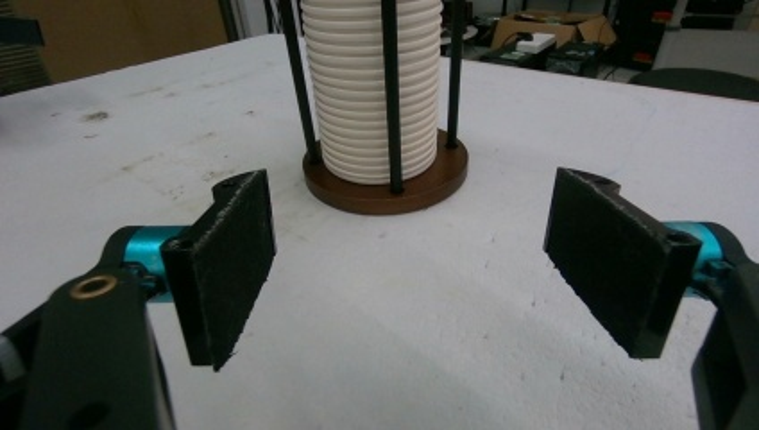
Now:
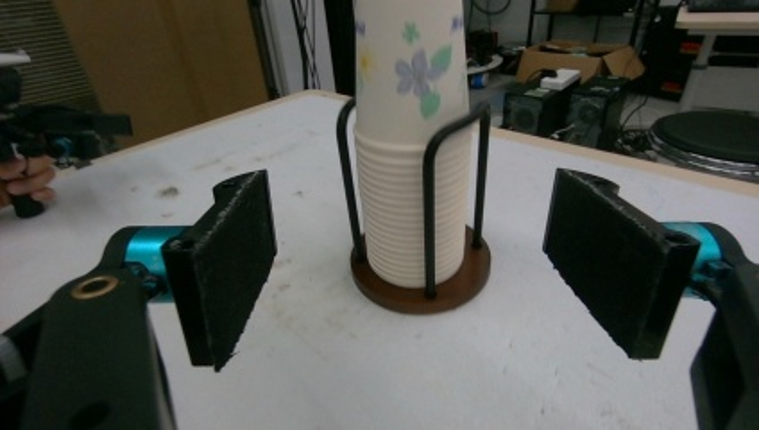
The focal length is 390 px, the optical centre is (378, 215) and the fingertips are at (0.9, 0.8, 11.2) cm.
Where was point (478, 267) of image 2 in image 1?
[453, 165]
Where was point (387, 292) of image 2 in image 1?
[345, 191]
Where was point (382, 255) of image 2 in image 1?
[340, 157]
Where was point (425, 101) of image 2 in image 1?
out of view
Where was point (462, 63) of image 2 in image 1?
out of view
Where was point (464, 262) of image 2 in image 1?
[436, 160]
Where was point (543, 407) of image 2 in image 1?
[534, 299]
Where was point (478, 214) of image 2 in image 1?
[452, 117]
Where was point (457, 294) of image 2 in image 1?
[428, 191]
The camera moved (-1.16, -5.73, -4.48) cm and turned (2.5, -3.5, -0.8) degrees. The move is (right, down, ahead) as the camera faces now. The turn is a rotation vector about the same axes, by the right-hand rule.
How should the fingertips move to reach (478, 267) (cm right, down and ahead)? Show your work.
Match in image 1: (453, 165)
Lens distortion: small
Corrected for the turn = (453, 165) rotated by (-2.5, 3.5, 0.8) degrees = (478, 183)
Shift in y = 183 - 267 = -84 px
Pixels from centre = 183 - 215 = -32 px
Depth = (focal length * move down - pixels from centre * move ahead) / shift = (390 * (-5.73) - (-32) * (-4.48)) / (-84) = (-2234.7 - 143.36) / (-84) = -2378.06 / (-84) = 28.3 cm
Right of the camera = (x - centre x) * depth / focal length = (478 - 378) * 28.3 / 390 = 7.3 cm
Down from the camera = (y - centre y) * depth / focal length = (267 - 215) * 28.3 / 390 = 3.8 cm
Offset = (right, down, depth) - fingertips = (7.3, 3.8, 28.3) - (0.9, 0.8, 11.2) = (6.4, 3.0, 17.1) cm
Would closing now pinch that exact spot? no
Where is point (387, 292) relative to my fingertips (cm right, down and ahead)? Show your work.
Match in image 1: (345, 191)
Lens distortion: small
Corrected for the turn = (345, 191) rotated by (-2.5, 3.5, 0.8) degrees = (369, 208)
Shift in y = 208 - 292 = -84 px
Pixels from centre = 208 - 215 = -7 px
Depth = (focal length * move down - pixels from centre * move ahead) / shift = (390 * (-5.73) - (-7) * (-4.48)) / (-84) = (-2234.7 - 31.36) / (-84) = -2266.06 / (-84) = 27.0 cm
Right of the camera = (x - centre x) * depth / focal length = (387 - 378) * 27.0 / 390 = 0.6 cm
Down from the camera = (y - centre y) * depth / focal length = (292 - 215) * 27.0 / 390 = 5.3 cm
Offset = (right, down, depth) - fingertips = (0.6, 5.3, 27.0) - (0.9, 0.8, 11.2) = (-0.3, 4.5, 15.8) cm
Would closing now pinch that exact spot? no
